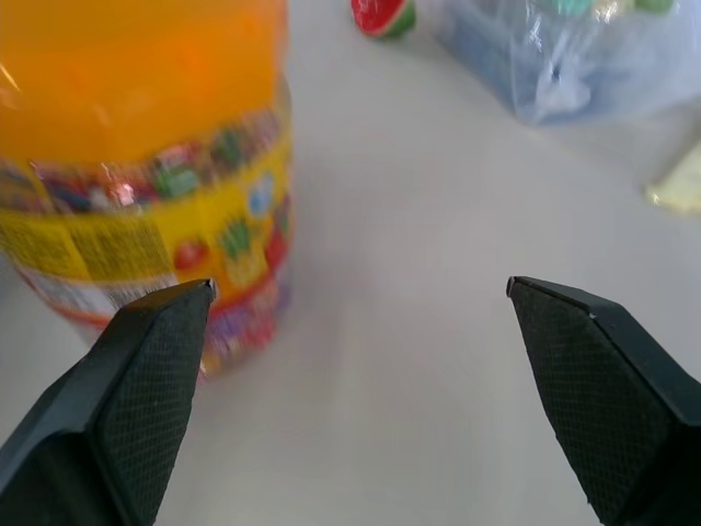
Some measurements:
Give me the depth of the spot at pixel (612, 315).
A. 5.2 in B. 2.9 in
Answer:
B
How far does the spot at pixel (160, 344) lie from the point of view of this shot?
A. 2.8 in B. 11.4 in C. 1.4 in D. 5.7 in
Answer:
A
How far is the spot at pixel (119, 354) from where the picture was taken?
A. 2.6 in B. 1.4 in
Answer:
A
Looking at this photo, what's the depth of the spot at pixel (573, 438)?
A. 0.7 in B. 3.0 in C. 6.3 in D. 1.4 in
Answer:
B
